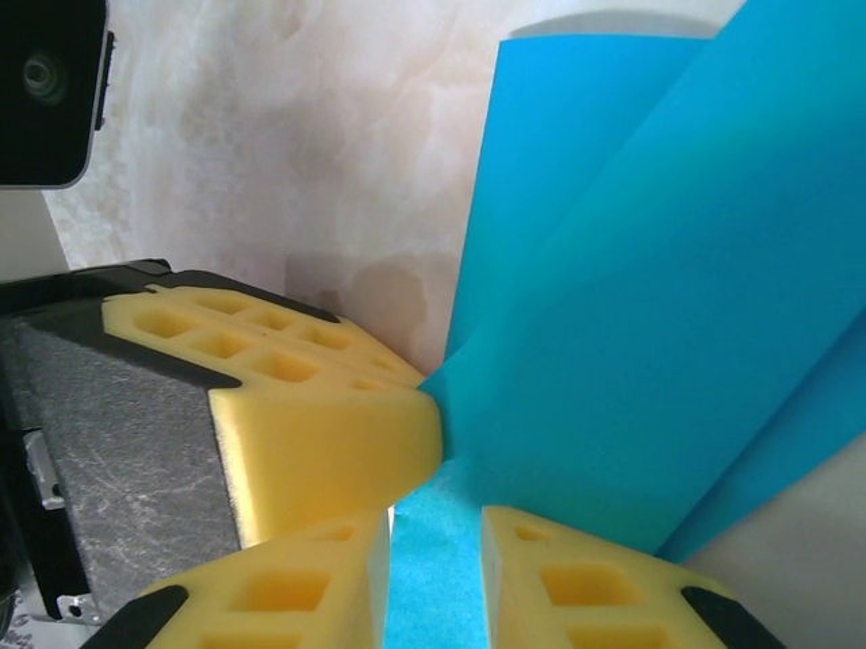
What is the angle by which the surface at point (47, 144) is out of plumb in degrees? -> 24°
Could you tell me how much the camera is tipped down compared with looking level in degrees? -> 44°
